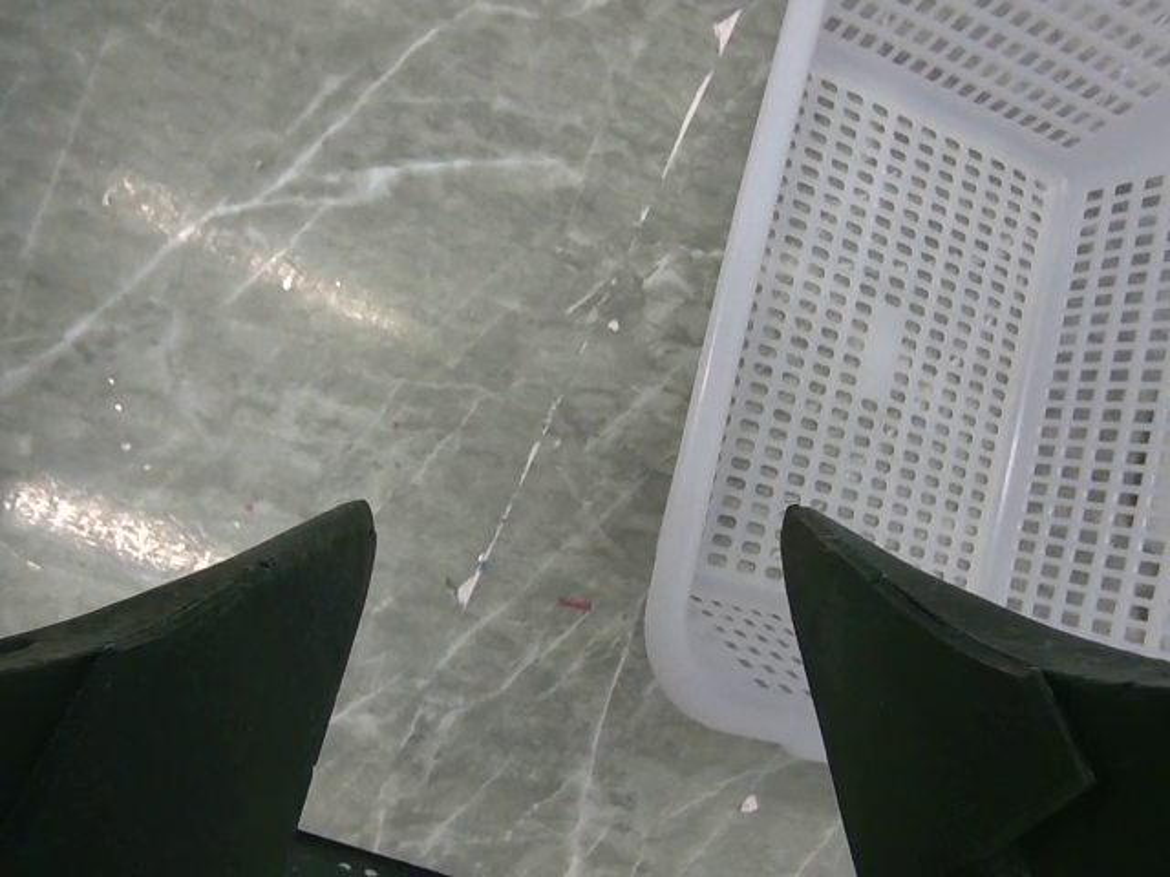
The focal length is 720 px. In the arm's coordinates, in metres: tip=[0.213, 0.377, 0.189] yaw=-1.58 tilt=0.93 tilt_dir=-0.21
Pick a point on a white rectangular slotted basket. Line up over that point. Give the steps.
White rectangular slotted basket: pixel (933, 369)
Spot straight below the gripper: (490, 488)
Gap right in the picture ≈ 0.234 m
Gap up in the picture ≈ 0.060 m
Picture right, in the arm's axes = (cos(yaw), sin(yaw)) = (cos(-1.58), sin(-1.58)) = (-0.009, -1.000)
Picture up, in the arm's axes = (-sin(yaw), cos(yaw)) = (1.000, -0.009)
Move = gap right × picture right + gap up × picture up = 0.234 × (-0.009, -1.000) + 0.060 × (1.000, -0.009) = (0.058, -0.235) m
Goal = tip + move = (0.213, 0.377) + (0.058, -0.235) = (0.271, 0.142) m
Distance to move = √(0.058² + (-0.235)²) = 0.242 m
Lined up before the move (within 0.02 m)? 0.242 ≥ 0.02, so no
